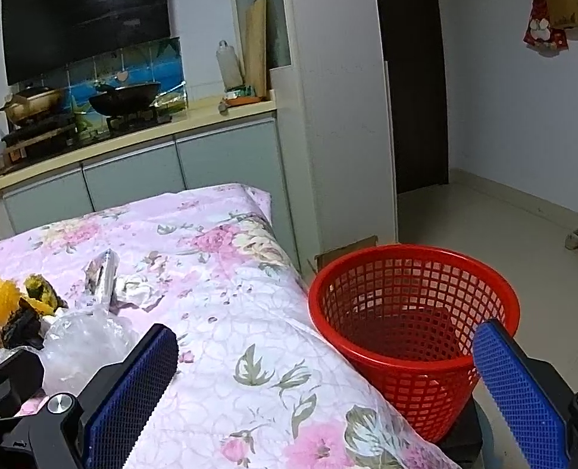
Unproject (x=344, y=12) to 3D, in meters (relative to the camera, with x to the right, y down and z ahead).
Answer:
(0.158, -0.688, 0.977)

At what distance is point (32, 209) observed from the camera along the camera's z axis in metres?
1.115

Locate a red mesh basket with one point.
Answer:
[411,329]

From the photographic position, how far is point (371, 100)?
111.5 centimetres

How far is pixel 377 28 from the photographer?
1026mm

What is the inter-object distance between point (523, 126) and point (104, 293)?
214.1 centimetres

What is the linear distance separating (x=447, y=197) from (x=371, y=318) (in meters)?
1.982

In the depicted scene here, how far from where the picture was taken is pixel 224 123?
1.259 metres

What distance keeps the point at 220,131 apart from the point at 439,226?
1.245 metres

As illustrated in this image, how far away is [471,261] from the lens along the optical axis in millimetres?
370

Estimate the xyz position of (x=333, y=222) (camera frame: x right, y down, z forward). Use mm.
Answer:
(150, -41, 1246)

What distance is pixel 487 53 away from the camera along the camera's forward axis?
1.749m

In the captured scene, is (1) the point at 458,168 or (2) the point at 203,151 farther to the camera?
(1) the point at 458,168

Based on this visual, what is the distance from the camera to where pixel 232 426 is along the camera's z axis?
0.213 metres

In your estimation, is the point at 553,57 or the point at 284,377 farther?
the point at 553,57

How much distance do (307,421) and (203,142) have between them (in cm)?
117.9

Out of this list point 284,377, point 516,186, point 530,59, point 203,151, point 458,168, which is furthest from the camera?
point 458,168

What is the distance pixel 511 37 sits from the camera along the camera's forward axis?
1.536 m
